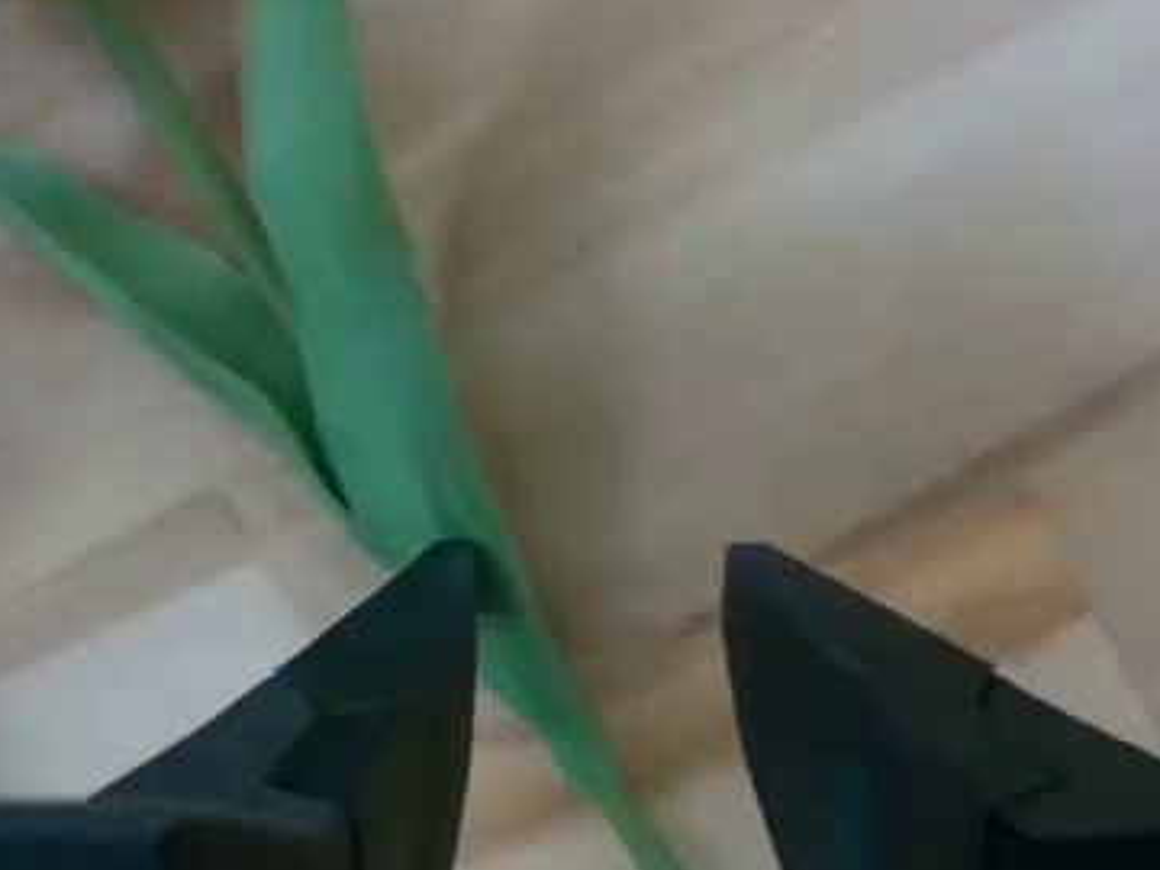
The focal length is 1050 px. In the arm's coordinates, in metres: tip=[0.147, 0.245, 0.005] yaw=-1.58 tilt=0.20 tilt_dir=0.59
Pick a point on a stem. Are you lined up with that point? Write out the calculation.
Stem: pixel (533, 684)
Where the gripper would land: (608, 544)
Gap right in the image: about -0.009 m
Gap up in the image: about -0.018 m
Image right, in the arm's axes = (cos(yaw), sin(yaw)) = (cos(-1.58), sin(-1.58)) = (-0.009, -1.000)
Image up, in the arm's axes = (-sin(yaw), cos(yaw)) = (1.000, -0.009)
Move = gap right * image right + gap up * image up = -0.009 * (-0.009, -1.000) + (-0.018) * (1.000, -0.009) = (-0.018, 0.009) m
Target = tip + move = (0.147, 0.245) + (-0.018, 0.009) = (0.129, 0.254) m
Length of the move = sqrt((-0.018)^2 + 0.009^2) = 0.02012 m
Lined up (within 0.02 m)? 0.02012 >= 0.02, so no
